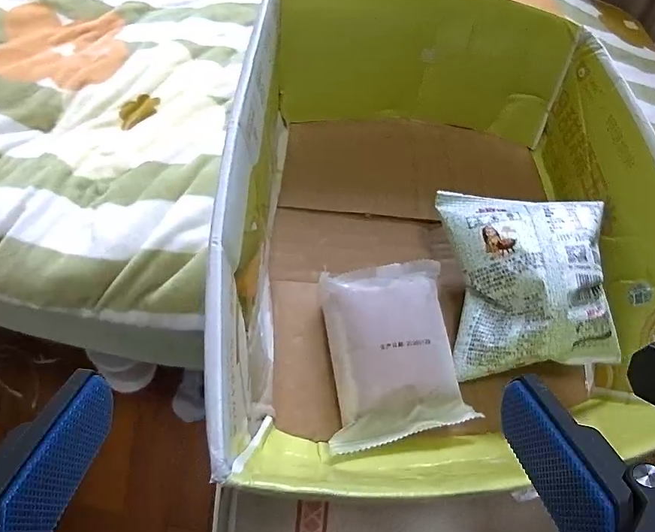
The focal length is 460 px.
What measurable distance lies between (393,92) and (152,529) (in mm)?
872

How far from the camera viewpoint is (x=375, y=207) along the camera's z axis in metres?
0.35

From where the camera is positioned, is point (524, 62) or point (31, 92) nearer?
point (524, 62)

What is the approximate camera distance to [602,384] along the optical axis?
11.04 inches

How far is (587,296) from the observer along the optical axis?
250mm

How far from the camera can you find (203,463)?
0.84m

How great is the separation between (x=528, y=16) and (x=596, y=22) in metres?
1.04

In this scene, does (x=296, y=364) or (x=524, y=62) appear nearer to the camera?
(x=296, y=364)

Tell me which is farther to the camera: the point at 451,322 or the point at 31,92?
the point at 31,92

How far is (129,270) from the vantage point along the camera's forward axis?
500 millimetres

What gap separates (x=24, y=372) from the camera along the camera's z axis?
923 mm

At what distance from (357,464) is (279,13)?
0.972 feet

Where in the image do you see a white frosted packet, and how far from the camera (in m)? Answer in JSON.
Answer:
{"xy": [391, 349], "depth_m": 0.259}

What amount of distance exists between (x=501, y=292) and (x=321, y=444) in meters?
0.14

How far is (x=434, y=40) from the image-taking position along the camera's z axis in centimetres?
33.4

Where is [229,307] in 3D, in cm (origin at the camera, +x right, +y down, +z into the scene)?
(-3.8, 1.6, 17.5)

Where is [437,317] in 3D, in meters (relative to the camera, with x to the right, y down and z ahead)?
(0.067, 0.031, 0.276)

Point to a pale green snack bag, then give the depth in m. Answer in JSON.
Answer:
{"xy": [534, 279], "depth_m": 0.255}

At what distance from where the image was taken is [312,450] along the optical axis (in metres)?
0.25
